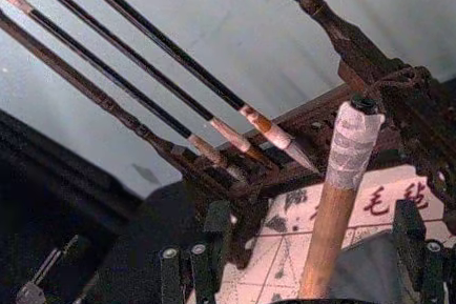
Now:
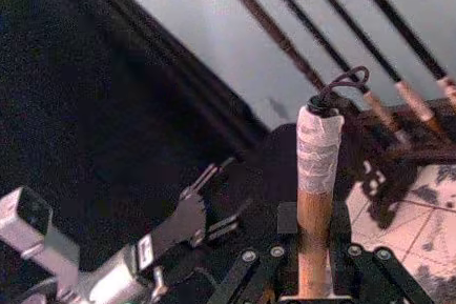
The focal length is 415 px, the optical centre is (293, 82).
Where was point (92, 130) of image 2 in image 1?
out of view
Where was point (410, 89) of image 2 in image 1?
[222, 125]
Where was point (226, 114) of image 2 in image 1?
[91, 192]
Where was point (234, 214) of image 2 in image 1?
[80, 297]
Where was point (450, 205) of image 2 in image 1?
[295, 228]
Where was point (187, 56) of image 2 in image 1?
[35, 137]
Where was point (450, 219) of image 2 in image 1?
[296, 241]
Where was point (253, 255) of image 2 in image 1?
on the gripper
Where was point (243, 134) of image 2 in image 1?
[113, 210]
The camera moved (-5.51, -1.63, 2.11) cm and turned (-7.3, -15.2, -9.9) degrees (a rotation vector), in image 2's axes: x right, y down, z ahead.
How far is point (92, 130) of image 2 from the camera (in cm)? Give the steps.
In image 1: out of view, so can't triangulate
Depth ≈ 93.2 cm
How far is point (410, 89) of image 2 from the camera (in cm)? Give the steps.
In image 1: (222, 125)
Lens distortion: small
With the camera's turn undone = (222, 125) rotated by (7.3, 15.2, 9.9) degrees = (331, 69)
Parallax in x = 331 - 410 = -79 px
Pixels from centre = 331 - 293 = 38 px
Depth = (focal length * move right - pixels from centre * move ahead) / parallax = (415 * (-5.51) - 38 * 2.11) / (-79) = (-2286.65 - 80.18) / (-79) = -2366.83 / (-79) = 30.0 cm
